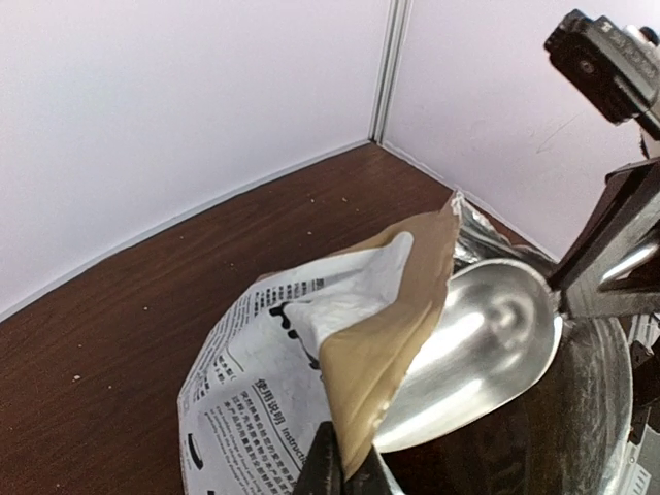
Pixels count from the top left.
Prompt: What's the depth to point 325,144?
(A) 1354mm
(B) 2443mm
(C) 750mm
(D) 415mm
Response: (C) 750mm

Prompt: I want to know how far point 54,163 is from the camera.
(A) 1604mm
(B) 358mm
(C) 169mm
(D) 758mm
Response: (B) 358mm

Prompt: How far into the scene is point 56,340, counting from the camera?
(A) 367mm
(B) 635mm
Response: (A) 367mm

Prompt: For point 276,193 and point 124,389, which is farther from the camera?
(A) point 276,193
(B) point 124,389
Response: (A) point 276,193

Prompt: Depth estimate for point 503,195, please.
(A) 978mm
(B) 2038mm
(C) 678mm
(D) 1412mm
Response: (C) 678mm

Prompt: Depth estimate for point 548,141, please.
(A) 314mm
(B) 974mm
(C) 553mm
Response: (C) 553mm

